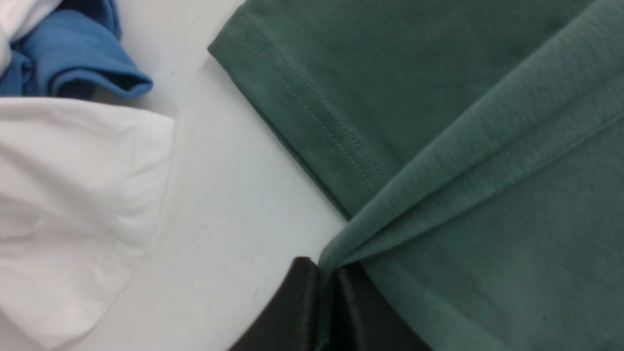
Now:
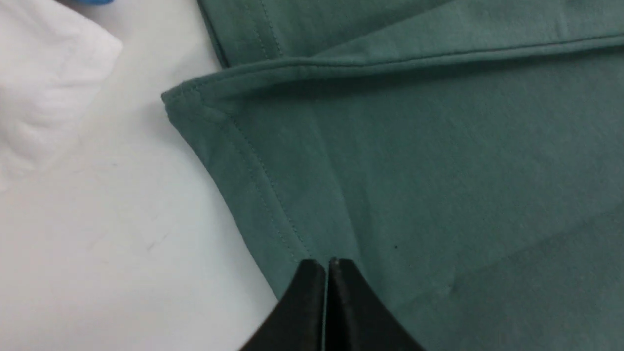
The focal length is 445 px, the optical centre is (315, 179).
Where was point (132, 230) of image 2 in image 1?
[236, 280]
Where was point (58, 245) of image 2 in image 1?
[182, 313]
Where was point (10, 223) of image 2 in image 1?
[141, 306]
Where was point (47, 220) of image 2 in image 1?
[167, 294]
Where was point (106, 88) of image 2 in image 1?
[176, 162]
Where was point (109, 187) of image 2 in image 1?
[205, 248]
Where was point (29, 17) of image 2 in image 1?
[91, 125]
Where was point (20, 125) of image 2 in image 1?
[118, 218]
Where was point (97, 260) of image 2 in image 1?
[217, 317]
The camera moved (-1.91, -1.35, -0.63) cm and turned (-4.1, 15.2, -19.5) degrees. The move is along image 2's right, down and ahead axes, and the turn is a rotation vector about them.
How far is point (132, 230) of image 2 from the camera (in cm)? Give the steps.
Match in image 1: (236, 280)
Lens distortion: small
With the camera's turn undone = (236, 280) rotated by (4.1, -15.2, 19.5) degrees = (82, 200)
Shift in x = 82 - 132 = -50 px
Pixels from centre = 82 - 315 = -233 px
Depth = (focal length × move right - pixels from centre × move ahead) / shift = (445 × (-1.91) - (-233) × (-0.63)) / (-50) = (-849.95 - 146.79) / (-50) = -996.74 / (-50) = 19.9 cm
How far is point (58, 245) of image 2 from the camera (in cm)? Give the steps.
Match in image 1: (182, 313)
Lens distortion: small
With the camera's turn undone = (182, 313) rotated by (4.1, -15.2, 19.5) degrees = (6, 216)
Shift in x = 6 - 58 = -52 px
Pixels from centre = 6 - 315 = -309 px
Depth = (focal length × move right - pixels from centre × move ahead) / shift = (445 × (-1.91) - (-309) × (-0.63)) / (-52) = (-849.95 - 194.67) / (-52) = -1044.62 / (-52) = 20.1 cm
